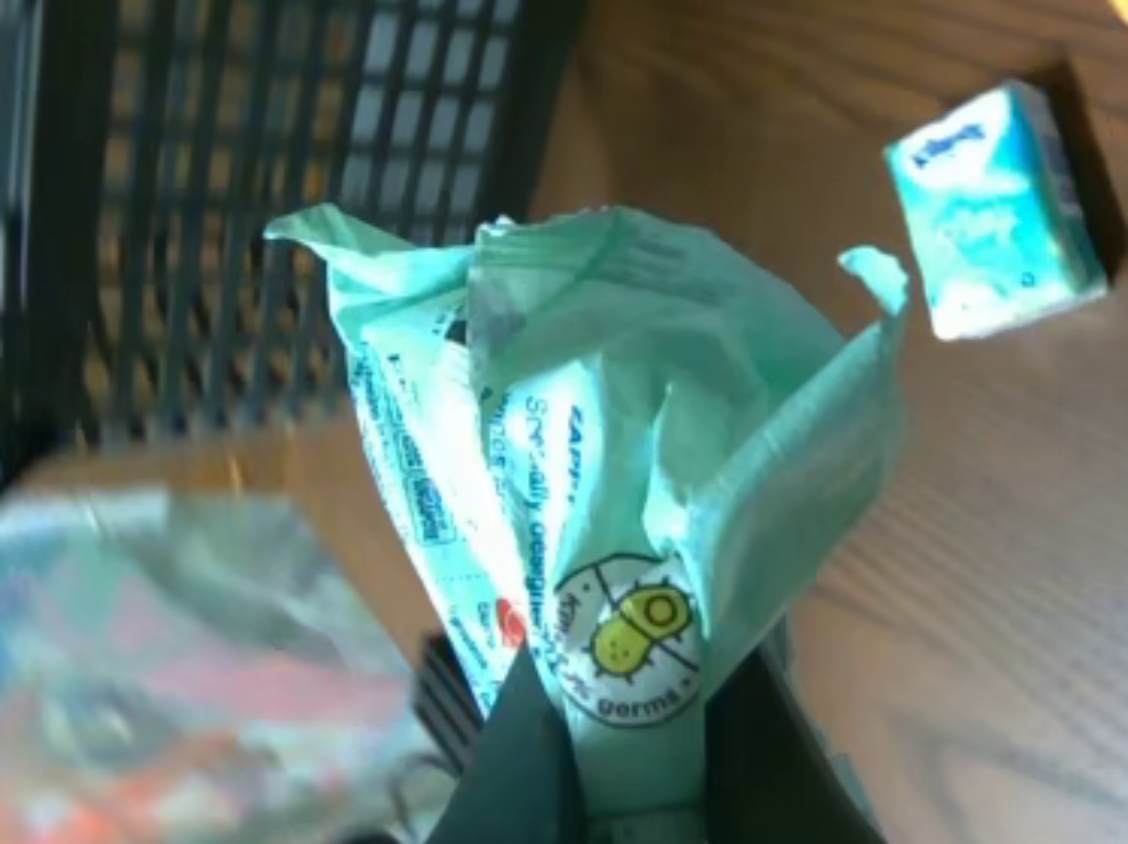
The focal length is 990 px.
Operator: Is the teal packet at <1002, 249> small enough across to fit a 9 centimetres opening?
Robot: Yep.
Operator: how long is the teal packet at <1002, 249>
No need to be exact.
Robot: 7 centimetres.
